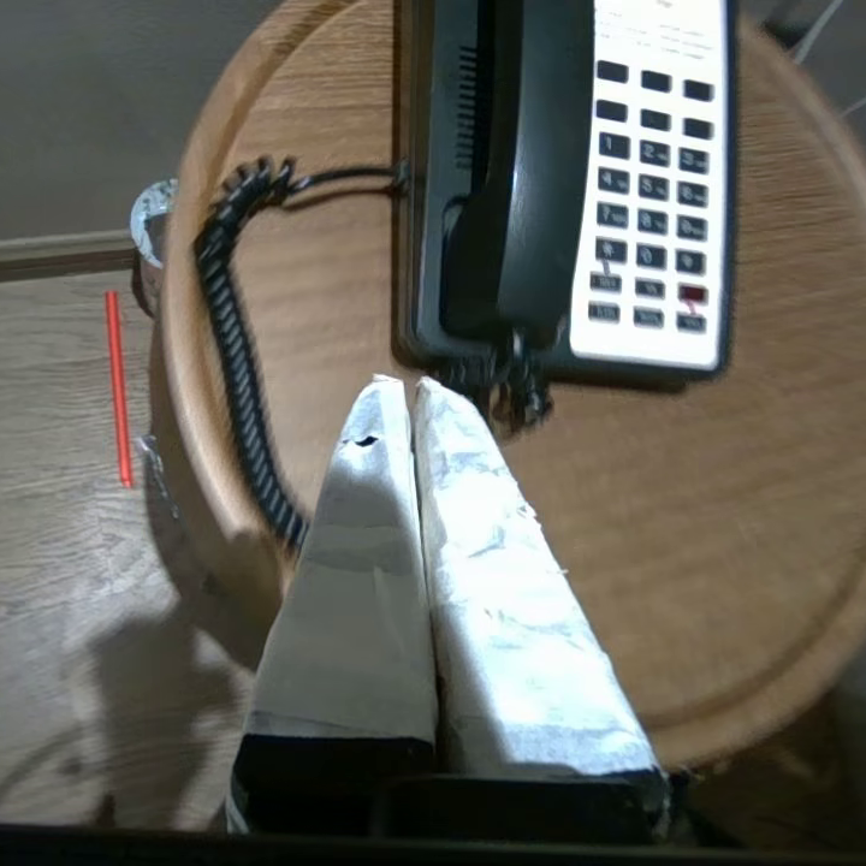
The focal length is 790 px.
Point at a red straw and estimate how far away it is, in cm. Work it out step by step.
Position in the image: (111, 296)
Edge pixels: (110, 291), (126, 488)
Size in pixels = √((126 − 110)² + (488 − 291)²) = 198 px
Physical size ≈ 23.6 cm
Distance = focal length × physical size ÷ size in pixels = 790 × 23.6 ÷ 198 = 94.2 cm
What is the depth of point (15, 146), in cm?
64.5
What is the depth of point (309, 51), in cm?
35.1
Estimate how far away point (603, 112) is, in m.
0.339
